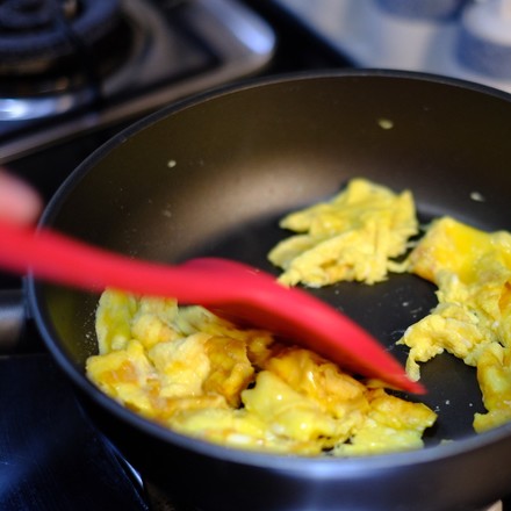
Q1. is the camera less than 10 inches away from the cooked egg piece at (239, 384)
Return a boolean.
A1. false

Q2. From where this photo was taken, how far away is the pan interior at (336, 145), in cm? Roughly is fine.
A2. 71 centimeters

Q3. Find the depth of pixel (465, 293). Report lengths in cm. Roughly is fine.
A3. 65 centimeters

